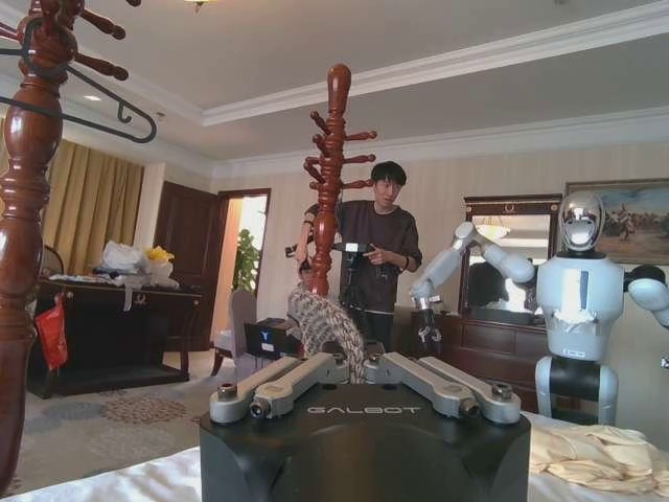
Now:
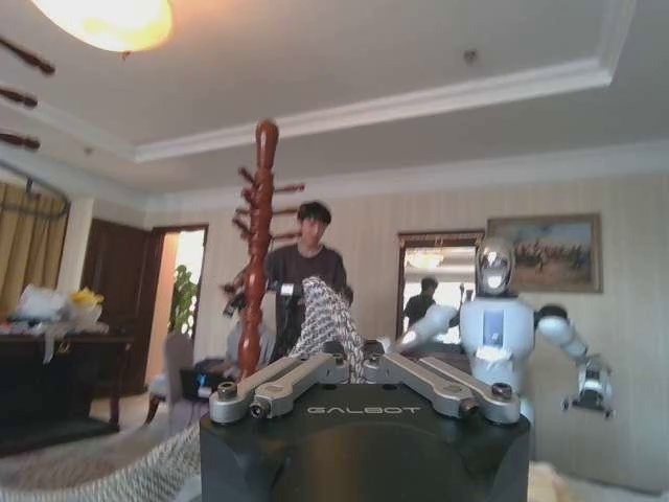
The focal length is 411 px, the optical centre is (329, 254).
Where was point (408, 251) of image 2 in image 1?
[474, 218]
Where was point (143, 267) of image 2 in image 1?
[209, 230]
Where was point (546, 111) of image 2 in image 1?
[648, 57]
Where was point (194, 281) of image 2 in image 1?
[257, 246]
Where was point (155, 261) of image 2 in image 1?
[220, 225]
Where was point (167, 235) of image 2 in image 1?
[231, 200]
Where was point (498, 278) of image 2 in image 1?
[584, 235]
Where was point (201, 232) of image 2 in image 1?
[263, 198]
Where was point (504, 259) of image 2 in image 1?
[592, 215]
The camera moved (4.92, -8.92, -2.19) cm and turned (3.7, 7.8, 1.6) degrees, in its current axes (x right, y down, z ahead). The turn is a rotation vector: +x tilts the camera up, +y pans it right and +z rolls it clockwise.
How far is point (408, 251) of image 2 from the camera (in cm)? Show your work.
Match in image 1: (474, 218)
Lens distortion: small
With the camera's turn undone = (474, 218) rotated by (-3.7, -7.8, -1.6) degrees = (413, 242)
Parallax in y = 242 - 251 = -9 px, too small to triangulate
Estimated depth ≈ 364.9 cm
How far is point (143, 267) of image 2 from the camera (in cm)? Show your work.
Match in image 1: (209, 230)
Lens distortion: small
With the camera's turn undone = (209, 230) rotated by (-3.7, -7.8, -1.6) degrees = (145, 260)
Parallax in y = 260 - 267 = -7 px, too small to triangulate
Estimated depth ≈ 509.0 cm
